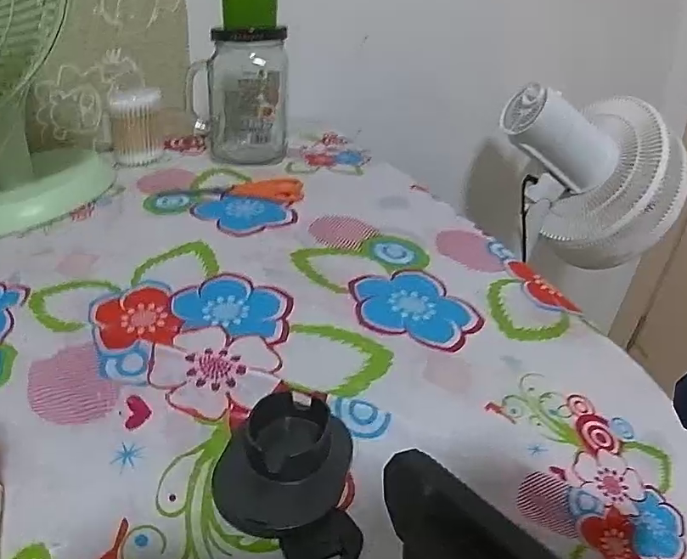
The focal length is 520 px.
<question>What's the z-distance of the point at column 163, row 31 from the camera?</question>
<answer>0.527 m</answer>
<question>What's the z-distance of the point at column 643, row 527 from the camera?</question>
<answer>0.199 m</answer>
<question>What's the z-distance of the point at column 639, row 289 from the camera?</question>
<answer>1.191 m</answer>
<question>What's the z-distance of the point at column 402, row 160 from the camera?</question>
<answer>0.772 m</answer>
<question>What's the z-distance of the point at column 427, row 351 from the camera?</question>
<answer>0.289 m</answer>
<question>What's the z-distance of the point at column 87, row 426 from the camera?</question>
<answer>0.218 m</answer>
